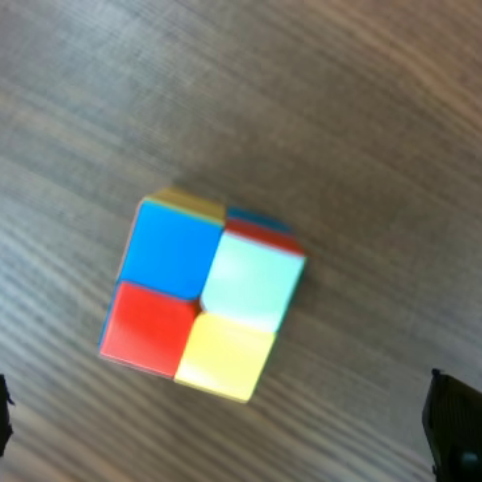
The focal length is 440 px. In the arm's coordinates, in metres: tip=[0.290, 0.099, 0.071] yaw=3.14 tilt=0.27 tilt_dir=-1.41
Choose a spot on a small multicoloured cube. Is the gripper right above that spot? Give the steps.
Small multicoloured cube: pixel (213, 260)
Where the gripper would land: (220, 335)
Offset right in the image ≈ -0.002 m
Offset up in the image ≈ 0.022 m
Image right, in the arm's axes = (cos(yaw), sin(yaw)) = (cos(3.14), sin(3.14)) = (-1.000, 0.002)
Image up, in the arm's axes = (-sin(yaw), cos(yaw)) = (-0.002, -1.000)
Move = offset right * image right + offset up * image up = -0.002 * (-1.000, 0.002) + 0.022 * (-0.002, -1.000) = (0.002, -0.022) m
Goal = tip + move = (0.290, 0.099) + (0.002, -0.022) = (0.292, 0.077) m
Distance to move = sqrt(0.002^2 + (-0.022)^2) = 0.022 m
Lined up (within 0.02 m)? 0.022 >= 0.02, so no
